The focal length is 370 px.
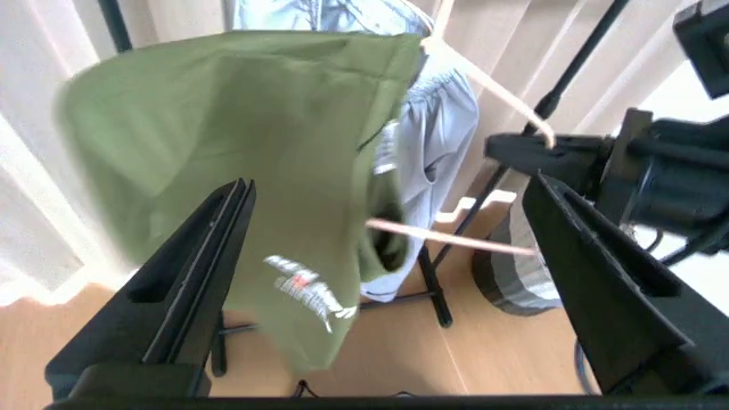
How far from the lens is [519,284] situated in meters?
1.06

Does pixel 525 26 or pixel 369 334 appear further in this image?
pixel 369 334

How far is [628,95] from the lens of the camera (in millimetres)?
1181

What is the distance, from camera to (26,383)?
0.99 metres

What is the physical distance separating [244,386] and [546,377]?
100.0cm

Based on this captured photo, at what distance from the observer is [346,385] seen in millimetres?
1135

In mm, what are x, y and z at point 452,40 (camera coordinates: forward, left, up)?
(783, -191, 344)

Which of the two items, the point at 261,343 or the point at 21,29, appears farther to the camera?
the point at 261,343

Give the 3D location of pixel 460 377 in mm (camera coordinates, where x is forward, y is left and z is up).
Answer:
(1210, -322, -573)

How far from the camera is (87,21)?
1.817ft

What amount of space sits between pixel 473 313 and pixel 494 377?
217 millimetres

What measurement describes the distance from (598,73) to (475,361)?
0.97 meters

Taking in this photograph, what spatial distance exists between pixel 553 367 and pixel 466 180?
725 millimetres

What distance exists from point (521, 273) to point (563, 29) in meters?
0.63

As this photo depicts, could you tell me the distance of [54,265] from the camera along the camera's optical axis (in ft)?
3.34

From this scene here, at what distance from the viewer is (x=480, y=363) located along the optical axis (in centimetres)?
124.7

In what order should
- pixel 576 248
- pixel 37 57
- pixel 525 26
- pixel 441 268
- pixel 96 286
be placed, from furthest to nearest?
pixel 441 268 > pixel 96 286 > pixel 525 26 > pixel 37 57 > pixel 576 248

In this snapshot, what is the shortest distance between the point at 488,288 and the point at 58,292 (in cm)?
140.9

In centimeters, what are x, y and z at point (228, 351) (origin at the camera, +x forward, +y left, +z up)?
(114.8, 41.8, -46.3)

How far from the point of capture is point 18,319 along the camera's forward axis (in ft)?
3.49

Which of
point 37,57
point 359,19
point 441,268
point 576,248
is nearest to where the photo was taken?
point 576,248

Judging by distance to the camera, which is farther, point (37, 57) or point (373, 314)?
point (373, 314)

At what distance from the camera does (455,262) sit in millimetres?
1446
